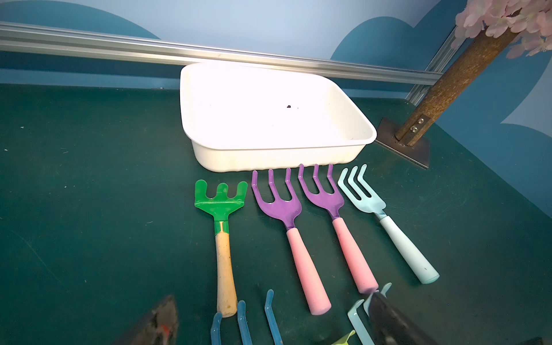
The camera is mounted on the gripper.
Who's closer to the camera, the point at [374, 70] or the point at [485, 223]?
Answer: the point at [485, 223]
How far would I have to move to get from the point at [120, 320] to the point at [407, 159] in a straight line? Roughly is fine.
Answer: 553 mm
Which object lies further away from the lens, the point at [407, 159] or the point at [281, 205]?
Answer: the point at [407, 159]
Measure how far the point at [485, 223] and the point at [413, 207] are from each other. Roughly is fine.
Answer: 154 mm
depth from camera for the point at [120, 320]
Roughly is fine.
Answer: 186 mm
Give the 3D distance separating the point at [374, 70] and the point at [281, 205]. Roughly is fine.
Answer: 482 mm
